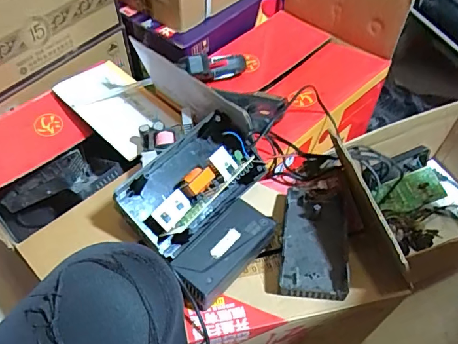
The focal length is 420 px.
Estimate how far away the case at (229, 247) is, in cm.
58.3
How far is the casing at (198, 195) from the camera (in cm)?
61.1
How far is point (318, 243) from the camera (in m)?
0.594
